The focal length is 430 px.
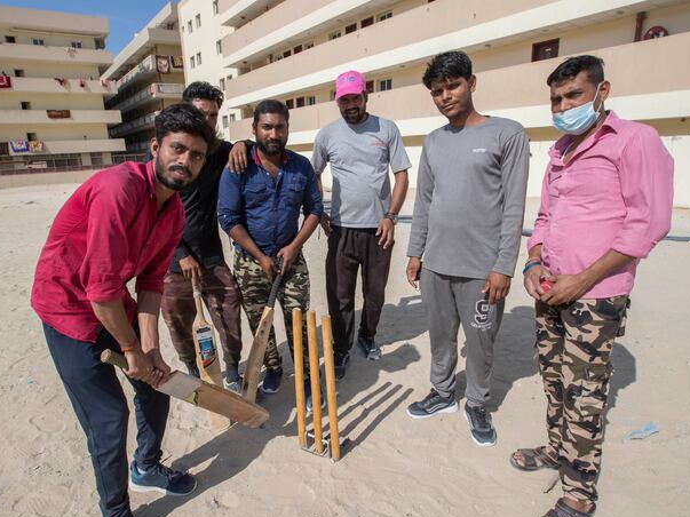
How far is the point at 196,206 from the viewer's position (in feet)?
10.4

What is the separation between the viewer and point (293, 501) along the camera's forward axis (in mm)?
2459

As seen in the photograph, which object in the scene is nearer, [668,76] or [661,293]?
[661,293]

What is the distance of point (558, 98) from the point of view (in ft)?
7.37

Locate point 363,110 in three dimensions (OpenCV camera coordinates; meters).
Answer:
(0.14, -1.24, 3.65)

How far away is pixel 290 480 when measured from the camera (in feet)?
8.57

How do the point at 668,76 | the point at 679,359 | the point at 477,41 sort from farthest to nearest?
the point at 477,41
the point at 668,76
the point at 679,359

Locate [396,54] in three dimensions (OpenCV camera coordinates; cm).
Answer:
(200, -830, 1795)

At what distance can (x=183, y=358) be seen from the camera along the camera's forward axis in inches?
133

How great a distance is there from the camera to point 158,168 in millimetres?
1913

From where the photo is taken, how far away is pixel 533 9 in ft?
46.4

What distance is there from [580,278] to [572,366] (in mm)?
483

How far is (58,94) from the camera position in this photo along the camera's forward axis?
33994 mm

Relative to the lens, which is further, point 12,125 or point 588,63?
point 12,125

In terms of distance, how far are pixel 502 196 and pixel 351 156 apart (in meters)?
1.38

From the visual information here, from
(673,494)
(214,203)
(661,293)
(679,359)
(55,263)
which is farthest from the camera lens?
(661,293)

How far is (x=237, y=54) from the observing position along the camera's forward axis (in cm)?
2745

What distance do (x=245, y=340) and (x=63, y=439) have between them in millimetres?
1989

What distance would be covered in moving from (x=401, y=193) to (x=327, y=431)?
2.00m

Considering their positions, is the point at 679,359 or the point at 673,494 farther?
the point at 679,359

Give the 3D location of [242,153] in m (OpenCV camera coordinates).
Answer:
(-0.74, -0.74, 3.01)

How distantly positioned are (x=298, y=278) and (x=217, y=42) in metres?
33.6

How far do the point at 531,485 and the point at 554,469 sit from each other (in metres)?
0.22
